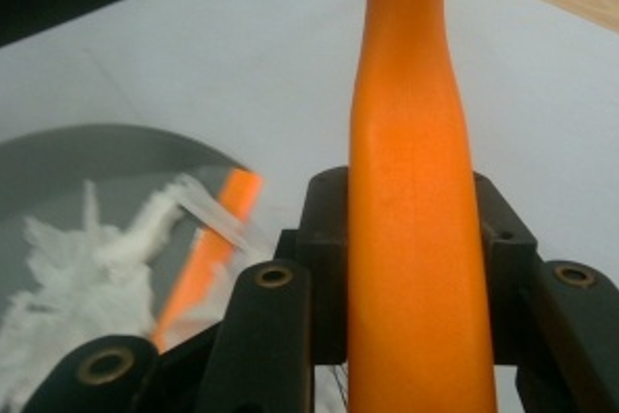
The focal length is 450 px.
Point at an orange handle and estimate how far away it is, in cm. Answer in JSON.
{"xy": [419, 334], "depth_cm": 6.8}
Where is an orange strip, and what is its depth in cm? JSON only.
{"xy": [213, 249], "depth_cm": 23.3}
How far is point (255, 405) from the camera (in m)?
0.048
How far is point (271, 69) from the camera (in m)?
0.319
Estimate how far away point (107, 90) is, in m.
0.315
